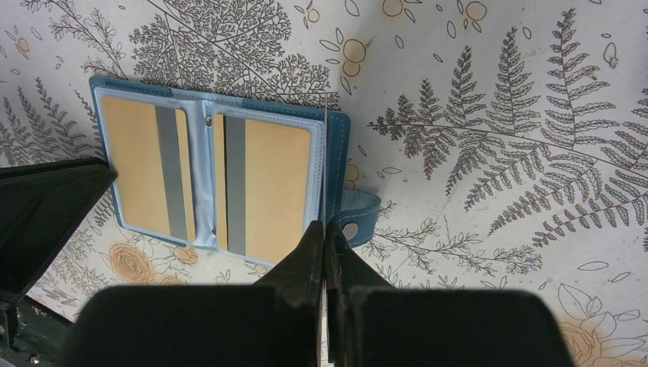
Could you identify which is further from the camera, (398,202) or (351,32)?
(398,202)

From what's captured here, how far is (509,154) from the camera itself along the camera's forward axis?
0.151 m

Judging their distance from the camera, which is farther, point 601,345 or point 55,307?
point 55,307

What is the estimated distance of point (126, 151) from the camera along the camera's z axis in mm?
203

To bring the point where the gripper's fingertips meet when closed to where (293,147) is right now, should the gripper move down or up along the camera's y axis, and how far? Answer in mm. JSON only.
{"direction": "up", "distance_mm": 38}

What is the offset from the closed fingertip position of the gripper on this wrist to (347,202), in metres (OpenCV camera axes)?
(0.012, -0.010, 0.028)

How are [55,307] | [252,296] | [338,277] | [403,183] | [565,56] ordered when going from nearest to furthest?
[252,296] → [338,277] → [565,56] → [403,183] → [55,307]

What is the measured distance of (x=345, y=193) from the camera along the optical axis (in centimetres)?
17.9

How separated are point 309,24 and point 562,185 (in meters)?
0.138

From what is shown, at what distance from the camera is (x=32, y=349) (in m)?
0.336

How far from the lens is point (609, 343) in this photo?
175 millimetres

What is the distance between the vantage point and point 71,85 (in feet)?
0.656

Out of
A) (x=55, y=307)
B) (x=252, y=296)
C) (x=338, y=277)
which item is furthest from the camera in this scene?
(x=55, y=307)

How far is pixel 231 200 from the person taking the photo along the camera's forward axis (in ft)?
0.644

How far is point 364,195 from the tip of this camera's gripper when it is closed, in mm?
37

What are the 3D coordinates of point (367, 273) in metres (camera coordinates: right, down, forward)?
(0.010, 0.022, 0.086)

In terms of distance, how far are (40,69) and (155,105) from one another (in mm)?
86

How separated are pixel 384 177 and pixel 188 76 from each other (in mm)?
118

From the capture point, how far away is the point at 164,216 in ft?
0.710

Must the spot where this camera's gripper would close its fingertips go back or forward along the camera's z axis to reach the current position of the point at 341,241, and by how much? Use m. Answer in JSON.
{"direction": "back", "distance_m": 0.036}

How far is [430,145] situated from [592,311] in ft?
0.403

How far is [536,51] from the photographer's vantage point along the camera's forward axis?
0.133m

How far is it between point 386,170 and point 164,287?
5.70 inches

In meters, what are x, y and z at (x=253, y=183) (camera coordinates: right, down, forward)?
(-0.042, -0.002, 0.186)

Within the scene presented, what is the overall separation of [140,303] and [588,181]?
178mm

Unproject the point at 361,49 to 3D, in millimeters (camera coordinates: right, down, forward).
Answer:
(16, -63, 150)
